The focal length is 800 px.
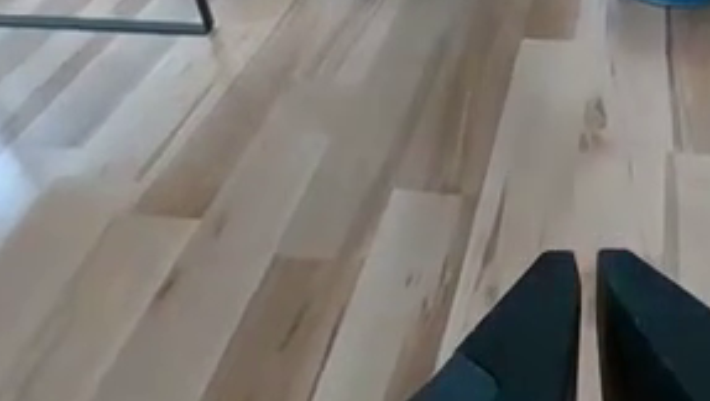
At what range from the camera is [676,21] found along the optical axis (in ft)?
1.538

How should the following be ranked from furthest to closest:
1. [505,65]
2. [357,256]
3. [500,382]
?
[505,65], [357,256], [500,382]

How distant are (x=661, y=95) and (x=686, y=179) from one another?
0.235 ft

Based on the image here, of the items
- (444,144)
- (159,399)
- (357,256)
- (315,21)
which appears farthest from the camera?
(315,21)

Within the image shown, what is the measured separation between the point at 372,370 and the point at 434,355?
2.5cm

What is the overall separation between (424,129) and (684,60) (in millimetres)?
159

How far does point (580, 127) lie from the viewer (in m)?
0.409

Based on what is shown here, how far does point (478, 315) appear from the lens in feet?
1.092

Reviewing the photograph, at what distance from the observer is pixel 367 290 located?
355 millimetres

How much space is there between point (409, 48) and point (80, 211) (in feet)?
0.666

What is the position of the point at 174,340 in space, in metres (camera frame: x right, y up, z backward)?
(-0.071, -0.057, -0.355)

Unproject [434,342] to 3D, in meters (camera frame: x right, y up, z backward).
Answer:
(0.033, -0.057, -0.328)

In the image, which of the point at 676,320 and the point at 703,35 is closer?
the point at 676,320

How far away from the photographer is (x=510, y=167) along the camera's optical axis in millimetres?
397

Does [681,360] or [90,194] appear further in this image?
[90,194]

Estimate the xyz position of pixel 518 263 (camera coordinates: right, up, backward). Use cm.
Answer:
(7.2, -2.8, -34.9)

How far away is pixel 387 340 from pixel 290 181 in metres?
0.116

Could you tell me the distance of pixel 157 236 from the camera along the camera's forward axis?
0.405 m

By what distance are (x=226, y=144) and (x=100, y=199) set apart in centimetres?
6.6

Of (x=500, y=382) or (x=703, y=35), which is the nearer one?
(x=500, y=382)

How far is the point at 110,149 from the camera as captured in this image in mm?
463

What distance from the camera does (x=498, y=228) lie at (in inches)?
14.44

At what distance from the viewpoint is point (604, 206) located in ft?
1.196
